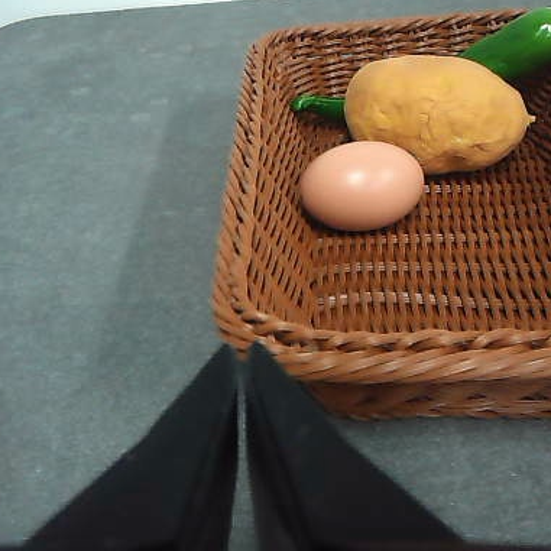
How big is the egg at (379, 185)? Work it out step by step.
True span ≈ 5.9 cm
Edge pixels: (300, 185), (423, 185)
Span in pixels = 423 − 300 = 123 px
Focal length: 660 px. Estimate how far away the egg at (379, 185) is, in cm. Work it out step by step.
Depth = focal length × true span ÷ span in pixels = 660 × 5.9 ÷ 123 = 31.7 cm
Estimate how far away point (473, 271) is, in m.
0.30
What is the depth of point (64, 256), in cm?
35.2
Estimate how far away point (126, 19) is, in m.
0.69
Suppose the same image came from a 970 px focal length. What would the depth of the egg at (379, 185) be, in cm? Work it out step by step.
Depth = focal length × true span ÷ span in pixels = 970 × 5.9 ÷ 123 = 46.5 cm
